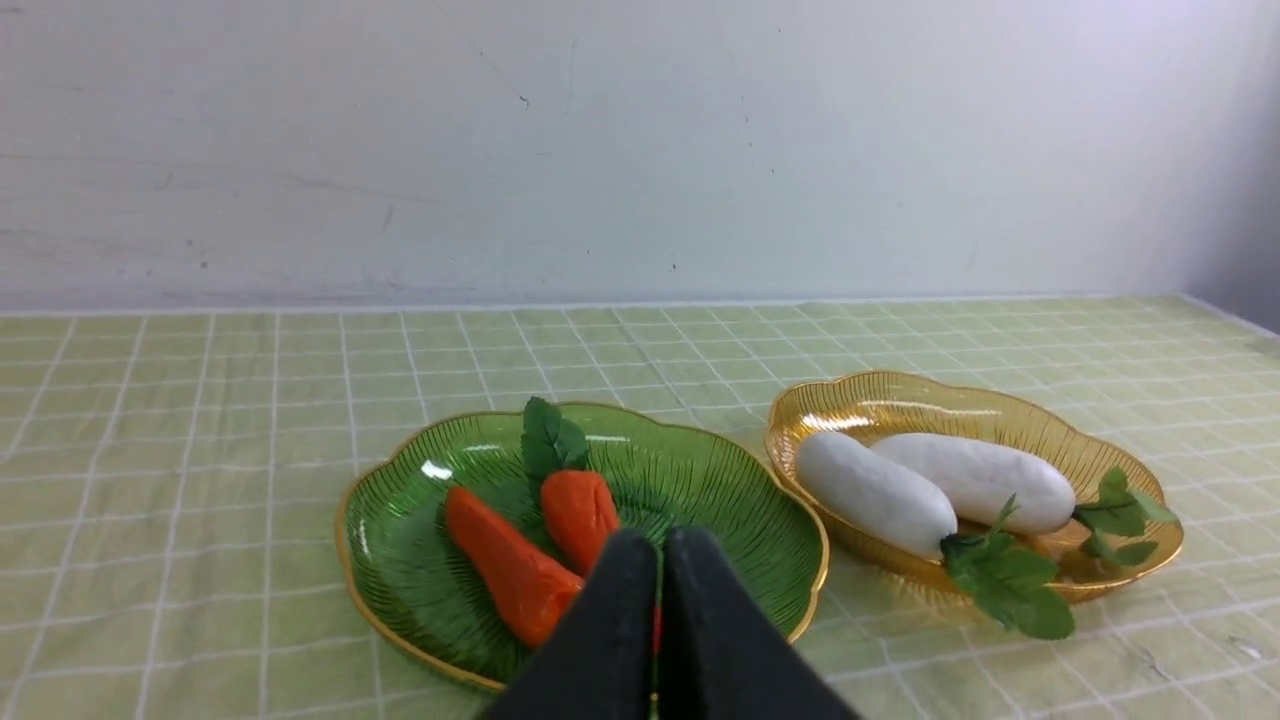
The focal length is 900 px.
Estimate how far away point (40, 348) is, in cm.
63.3
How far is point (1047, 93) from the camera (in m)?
0.906
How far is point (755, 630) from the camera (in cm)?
8.8
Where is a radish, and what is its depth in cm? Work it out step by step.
Location: (868, 491)
Edge pixels: (814, 434), (1053, 591)
Size in pixels = sqrt((1053 - 814)**2 + (591 - 434)**2) = 286 px
Real size ~ 15.6 cm
Depth = focal length * real size / size in pixels = 900 * 15.6 / 286 = 49.1 cm
